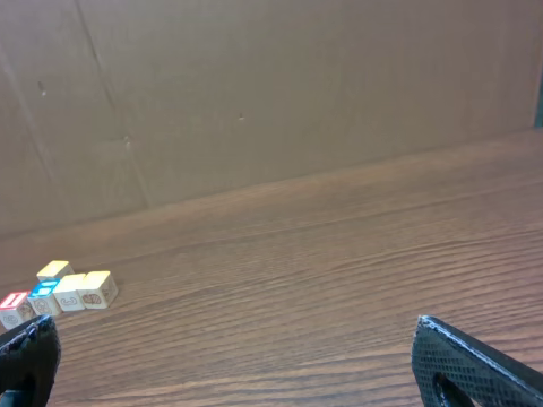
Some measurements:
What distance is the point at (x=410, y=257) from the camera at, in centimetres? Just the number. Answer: 40.0
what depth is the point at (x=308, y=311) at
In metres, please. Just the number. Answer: 0.352
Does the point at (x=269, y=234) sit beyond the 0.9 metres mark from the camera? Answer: no
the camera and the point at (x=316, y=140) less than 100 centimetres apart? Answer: yes
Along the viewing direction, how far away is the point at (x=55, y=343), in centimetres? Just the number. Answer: 9.1
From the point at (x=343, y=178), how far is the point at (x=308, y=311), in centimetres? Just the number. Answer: 29.8
